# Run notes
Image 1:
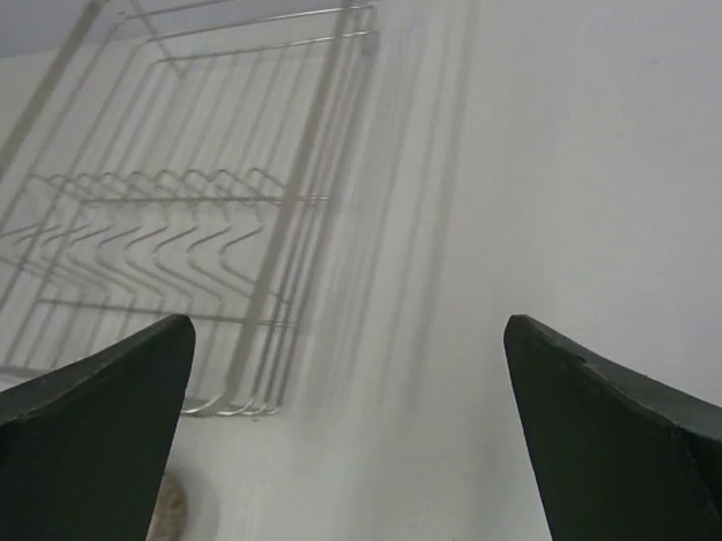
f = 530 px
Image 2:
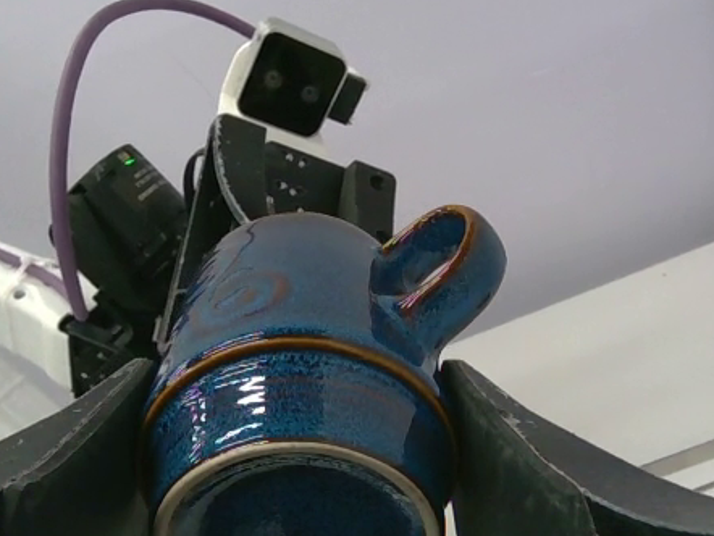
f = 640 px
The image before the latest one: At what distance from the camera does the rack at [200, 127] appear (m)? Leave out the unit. 0.557
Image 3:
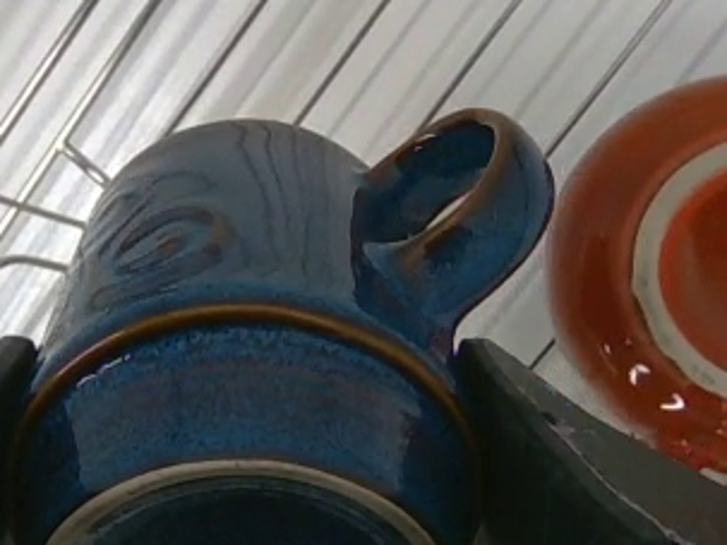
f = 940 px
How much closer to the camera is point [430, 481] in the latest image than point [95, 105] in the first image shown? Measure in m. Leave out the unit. 0.533
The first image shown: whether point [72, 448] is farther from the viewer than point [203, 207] No.
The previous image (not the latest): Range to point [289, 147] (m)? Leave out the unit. 0.299
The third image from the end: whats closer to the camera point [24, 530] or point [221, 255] point [24, 530]
